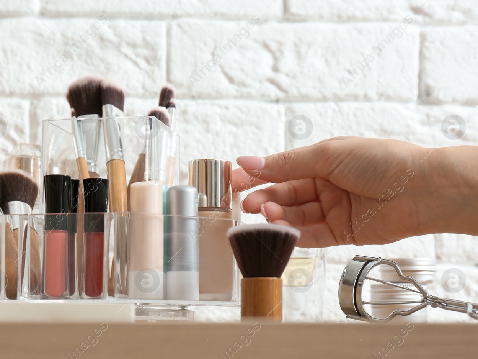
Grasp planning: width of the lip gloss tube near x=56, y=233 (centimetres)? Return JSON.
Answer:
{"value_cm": 1.8}
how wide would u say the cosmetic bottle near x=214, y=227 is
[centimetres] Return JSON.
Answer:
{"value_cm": 2.8}
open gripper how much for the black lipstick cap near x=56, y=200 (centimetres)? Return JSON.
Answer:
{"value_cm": 1.8}
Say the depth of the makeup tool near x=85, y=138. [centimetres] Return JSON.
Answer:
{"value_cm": 61.5}
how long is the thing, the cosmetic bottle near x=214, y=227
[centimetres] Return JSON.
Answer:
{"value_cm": 11.8}
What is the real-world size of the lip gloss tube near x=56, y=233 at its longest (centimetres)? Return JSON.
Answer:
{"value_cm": 9.8}
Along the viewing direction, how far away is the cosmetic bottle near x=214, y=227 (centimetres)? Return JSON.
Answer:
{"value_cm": 58.3}
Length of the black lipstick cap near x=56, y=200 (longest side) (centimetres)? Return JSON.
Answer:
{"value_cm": 4.4}
